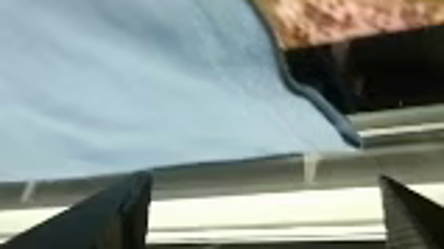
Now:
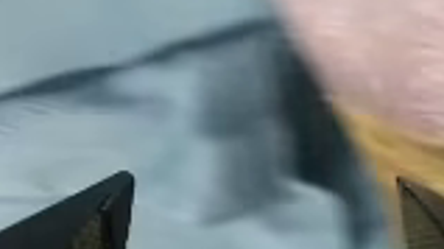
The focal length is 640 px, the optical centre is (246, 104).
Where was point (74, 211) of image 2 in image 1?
on the gripper
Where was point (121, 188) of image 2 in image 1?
on the gripper
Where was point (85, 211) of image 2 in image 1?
on the gripper
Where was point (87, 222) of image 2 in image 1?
on the gripper
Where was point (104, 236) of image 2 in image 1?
on the gripper
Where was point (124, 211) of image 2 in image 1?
on the gripper
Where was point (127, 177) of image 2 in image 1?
on the gripper
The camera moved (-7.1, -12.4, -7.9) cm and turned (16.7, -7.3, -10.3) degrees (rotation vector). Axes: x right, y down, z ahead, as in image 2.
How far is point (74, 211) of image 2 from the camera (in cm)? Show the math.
In image 1: it moves with the camera, so can't triangulate
Estimated depth ≈ 13.7 cm
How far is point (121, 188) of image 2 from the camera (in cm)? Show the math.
In image 1: it moves with the camera, so can't triangulate
Estimated depth ≈ 15.5 cm
